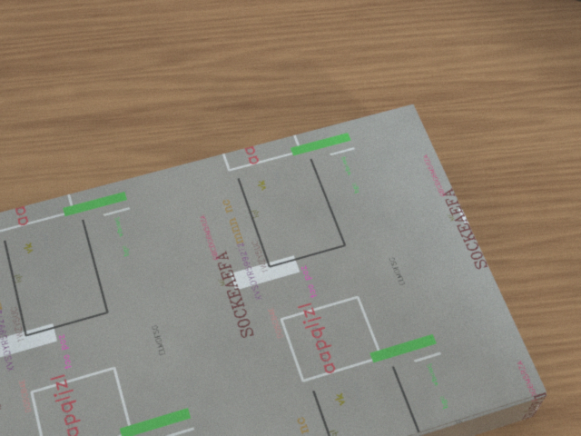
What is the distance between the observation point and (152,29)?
0.492m

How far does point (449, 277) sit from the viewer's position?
1.335 ft

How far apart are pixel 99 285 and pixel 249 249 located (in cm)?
5.7

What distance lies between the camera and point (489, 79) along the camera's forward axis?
482mm

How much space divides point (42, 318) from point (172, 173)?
7.7 centimetres

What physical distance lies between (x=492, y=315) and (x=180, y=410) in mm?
119

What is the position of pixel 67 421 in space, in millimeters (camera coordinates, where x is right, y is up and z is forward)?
(-77, -71, 377)

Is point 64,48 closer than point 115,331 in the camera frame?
No

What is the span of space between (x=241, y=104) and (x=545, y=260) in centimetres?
14.6

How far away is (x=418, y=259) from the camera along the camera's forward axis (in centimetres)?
41.0

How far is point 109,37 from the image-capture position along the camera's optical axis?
19.28 inches

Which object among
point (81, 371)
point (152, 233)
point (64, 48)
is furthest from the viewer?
point (64, 48)

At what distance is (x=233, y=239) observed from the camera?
41.3 cm

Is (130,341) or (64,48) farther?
(64,48)

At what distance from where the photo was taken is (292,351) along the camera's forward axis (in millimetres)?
391

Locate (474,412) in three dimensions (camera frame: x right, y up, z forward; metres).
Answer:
(0.065, -0.068, 0.381)

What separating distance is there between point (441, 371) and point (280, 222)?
0.084 metres

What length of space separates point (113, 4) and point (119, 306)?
6.53 inches

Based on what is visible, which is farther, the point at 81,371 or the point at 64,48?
the point at 64,48

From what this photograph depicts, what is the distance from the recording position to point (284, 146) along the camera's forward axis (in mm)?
434

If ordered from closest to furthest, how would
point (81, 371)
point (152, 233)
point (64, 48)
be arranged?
point (81, 371)
point (152, 233)
point (64, 48)

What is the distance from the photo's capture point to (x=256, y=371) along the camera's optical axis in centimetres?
38.7

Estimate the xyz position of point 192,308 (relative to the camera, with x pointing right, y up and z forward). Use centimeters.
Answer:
(-3.6, -3.3, 39.9)
